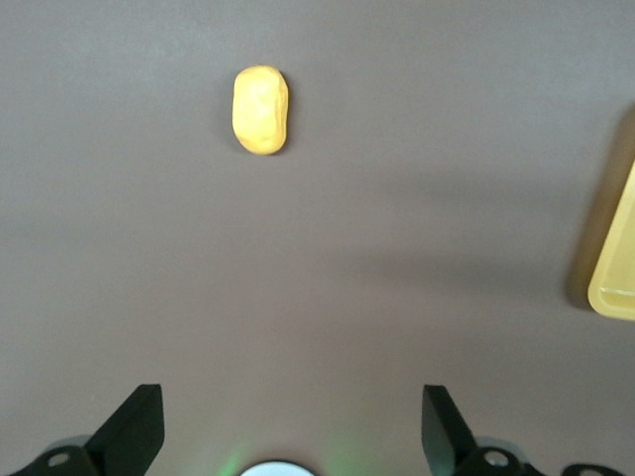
Tell me the distance from the camera to the potato @ 260,108. A rough figure will do.
Answer:
465 mm
What's the camera's distance to pixel 102,119? A rough figure will do.
Answer:
524 mm
pixel 577,316 further than 230 mm from cam
Yes or no?
Answer:
yes
What depth does the camera see pixel 528,75 at? A rough figure will do.
Answer:
482 mm
Pixel 239,72: more than 300 mm from the lens or not? Yes or no?
Answer:
yes
Camera distance of pixel 41,146? A rough figure will do.
Answer:
536 mm
